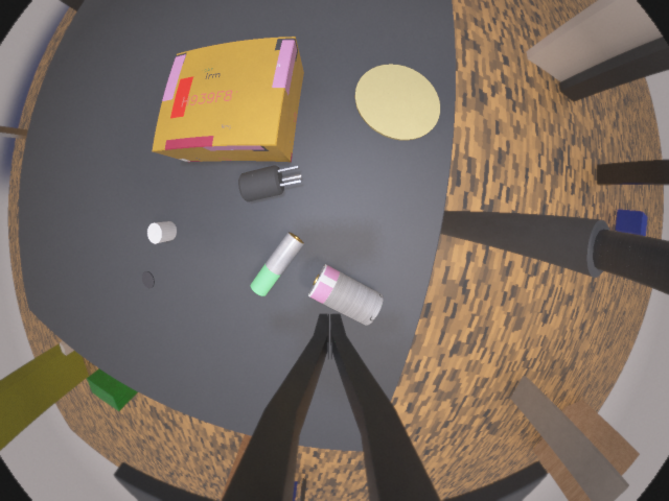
Distance from the battery near column 276, row 264 to pixel column 215, row 50? Measure in cm. Tell me briefly.
=> Estimated: 20.4 centimeters.
how far apart the cap near column 161, row 232 and the coaster near column 397, row 102
Measure in cm. Tell me briefly.
=> About 26.8 centimeters.
Is pixel column 488, row 194 at a shallower depth than the battery near column 276, row 264?
=> no
Could you estimate how far the plug near column 266, row 183 is from the camera? Measure in cm. Answer in a sentence.
=> It's 19.7 centimeters away.
What's the straight distance from pixel column 488, row 194 over to pixel column 114, row 170? Measure in cm. Answer in a sentence.
=> I'd say 138.2 centimeters.
From the camera, how far is the cap near column 161, row 232? Measure in cm. Tell me briefly.
=> About 20.2 centimeters from the camera.
Please compute the straight-line distance between the box near column 232, row 102 and the plug near column 266, row 183. Measure in cm. Tell me briefly.
=> approx 7.4 centimeters
what is distance of the box near column 232, row 102 to the camera
Measure in cm. Tell me briefly.
=> Approximately 15.0 centimeters.
